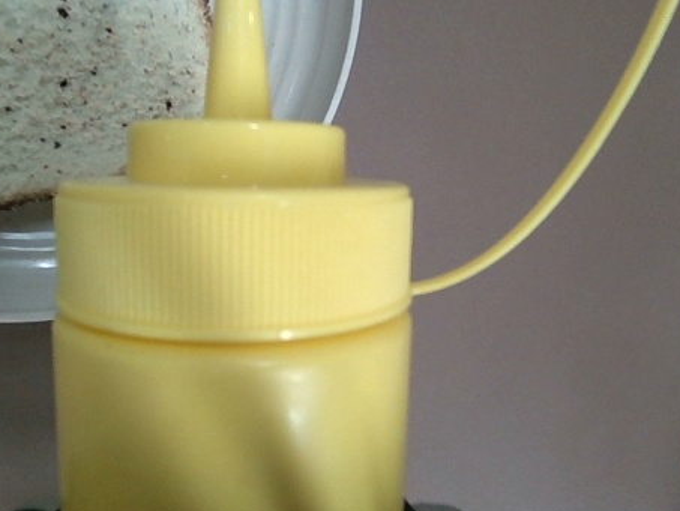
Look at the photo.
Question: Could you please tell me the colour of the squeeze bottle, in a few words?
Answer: It is yellow.

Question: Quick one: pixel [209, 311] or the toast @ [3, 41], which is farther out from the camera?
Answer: toast @ [3, 41]

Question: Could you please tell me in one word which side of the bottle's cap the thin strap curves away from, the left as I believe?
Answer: Right

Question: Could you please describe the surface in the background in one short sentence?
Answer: It is a plain, smooth-looking surface in a dull greyish purple.

